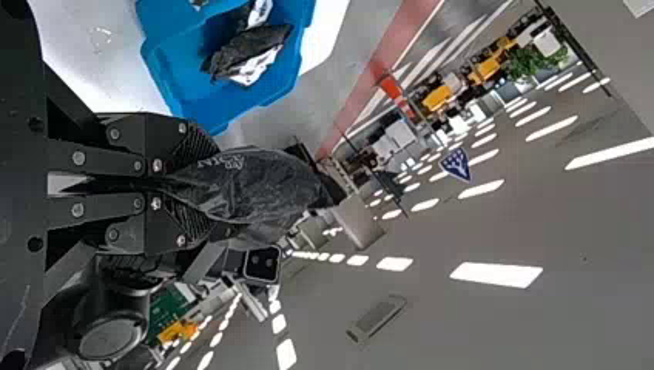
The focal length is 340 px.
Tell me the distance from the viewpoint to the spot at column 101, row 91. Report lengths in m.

0.462m.

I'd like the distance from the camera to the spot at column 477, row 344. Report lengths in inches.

The camera is 111.1in from the spot at column 477, row 344.

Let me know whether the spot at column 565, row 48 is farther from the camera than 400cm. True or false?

true

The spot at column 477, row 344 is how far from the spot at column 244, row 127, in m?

About 2.901m.

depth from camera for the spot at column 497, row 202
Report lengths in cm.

It's roughly 490.2cm from the lens.

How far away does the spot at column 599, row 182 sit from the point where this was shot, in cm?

Close to 377.5cm.

